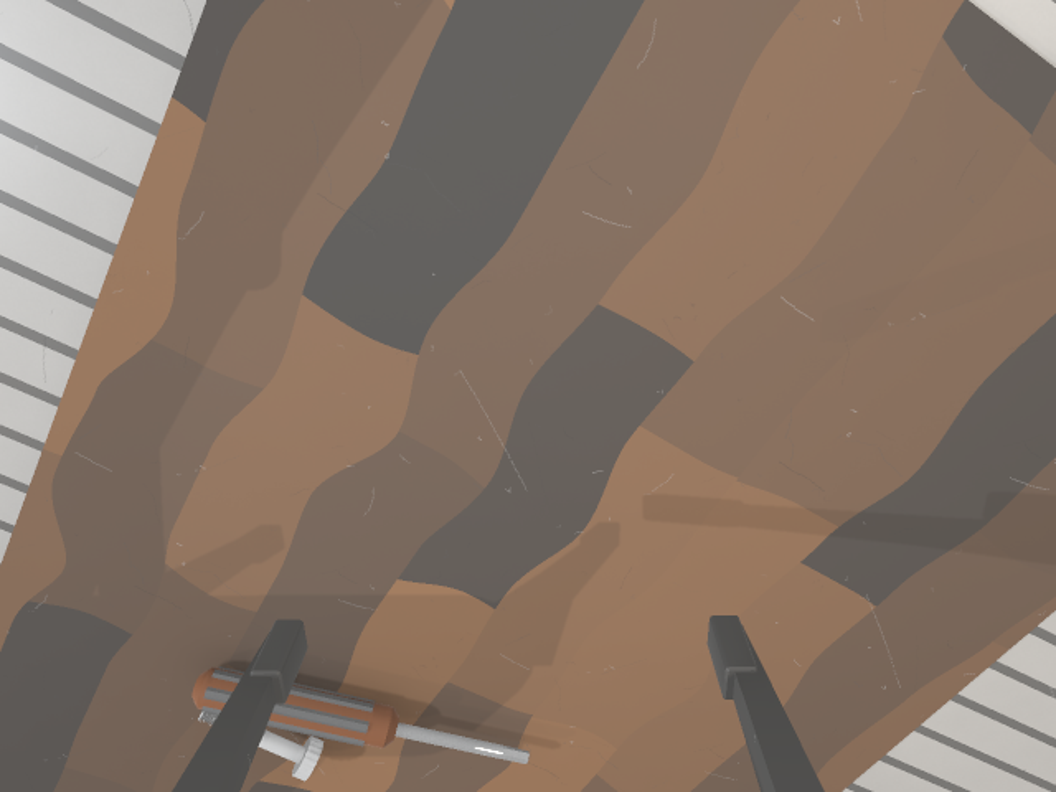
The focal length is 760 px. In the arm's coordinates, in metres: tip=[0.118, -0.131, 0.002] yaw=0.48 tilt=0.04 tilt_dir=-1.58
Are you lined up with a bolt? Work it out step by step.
Bolt: at (287, 749)
Where the gripper would land: (518, 475)
Gap right in the image ≈ -0.087 m
Gap up in the image ≈ -0.110 m
Image right, in the arm's axes = (cos(yaw), sin(yaw)) = (cos(0.48), sin(0.48)) = (0.887, 0.462)
Image up, in the arm's axes = (-sin(yaw), cos(yaw)) = (-0.462, 0.887)
Move = gap right × image right + gap up × image up = -0.087 × (0.887, 0.462) + (-0.110) × (-0.462, 0.887) = (-0.026, -0.138) m
Target = tip + move = (0.118, -0.131) + (-0.026, -0.138) = (0.092, -0.269) m
Length of the move = √((-0.026)² + (-0.138)²) = 0.140 m
Lined up (within 0.02 m)? 0.140 ≥ 0.02, so no
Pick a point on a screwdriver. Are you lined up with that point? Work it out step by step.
Screwdriver: at (340, 716)
Where the gripper would land: (518, 475)
Gap right in the image ≈ -0.064 m
Gap up in the image ≈ -0.091 m
Image right, in the arm's axes = (cos(yaw), sin(yaw)) = (cos(0.48), sin(0.48)) = (0.887, 0.462)
Image up, in the arm's axes = (-sin(yaw), cos(yaw)) = (-0.462, 0.887)
Move = gap right × image right + gap up × image up = -0.064 × (0.887, 0.462) + (-0.091) × (-0.462, 0.887) = (-0.015, -0.110) m
Target = tip + move = (0.118, -0.131) + (-0.015, -0.110) = (0.103, -0.241) m
Length of the move = √((-0.015)² + (-0.110)²) = 0.111 m
Lined up (within 0.02 m)? 0.111 ≥ 0.02, so no
